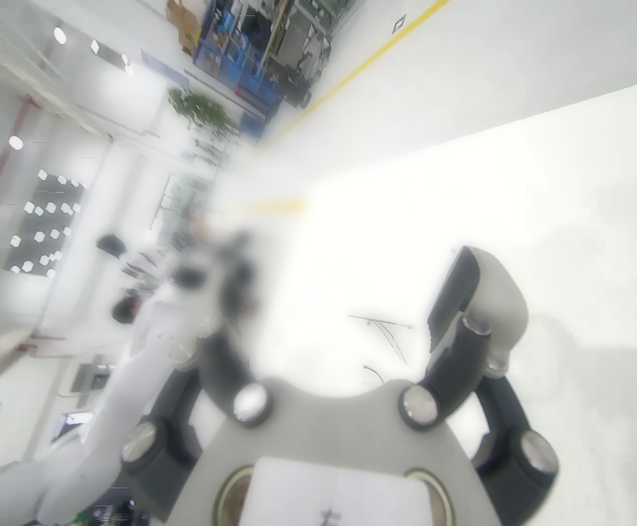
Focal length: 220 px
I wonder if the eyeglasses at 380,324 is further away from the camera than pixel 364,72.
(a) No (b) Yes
(a)
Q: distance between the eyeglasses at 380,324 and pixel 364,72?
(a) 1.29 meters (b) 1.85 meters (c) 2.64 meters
(c)
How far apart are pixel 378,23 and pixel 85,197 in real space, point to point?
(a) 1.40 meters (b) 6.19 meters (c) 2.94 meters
(b)
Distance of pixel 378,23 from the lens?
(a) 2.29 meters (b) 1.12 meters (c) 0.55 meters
(a)
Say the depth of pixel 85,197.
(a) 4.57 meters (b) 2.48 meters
(a)
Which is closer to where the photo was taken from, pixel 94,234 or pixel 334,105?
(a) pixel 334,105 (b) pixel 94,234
(a)
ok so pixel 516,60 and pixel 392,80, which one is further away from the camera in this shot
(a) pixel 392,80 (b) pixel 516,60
(a)
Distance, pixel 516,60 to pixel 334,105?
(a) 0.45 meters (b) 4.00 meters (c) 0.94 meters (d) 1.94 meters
(d)
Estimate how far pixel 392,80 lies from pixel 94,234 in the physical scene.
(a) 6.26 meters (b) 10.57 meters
(a)
